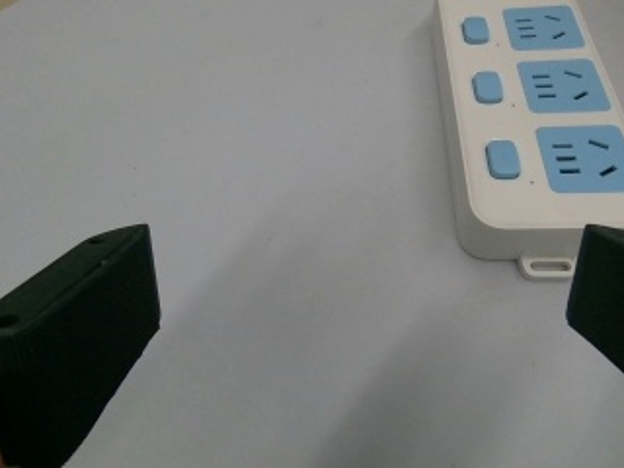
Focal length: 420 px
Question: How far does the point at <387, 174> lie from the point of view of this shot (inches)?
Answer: ~8.3 in

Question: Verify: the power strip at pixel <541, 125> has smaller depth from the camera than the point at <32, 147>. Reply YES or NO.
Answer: YES

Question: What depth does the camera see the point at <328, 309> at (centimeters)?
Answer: ~18.0 cm

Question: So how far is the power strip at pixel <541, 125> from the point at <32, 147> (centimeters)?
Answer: ~27.0 cm

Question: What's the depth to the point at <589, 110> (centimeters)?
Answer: ~17.6 cm

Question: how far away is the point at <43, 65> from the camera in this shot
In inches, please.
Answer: ~11.4 in

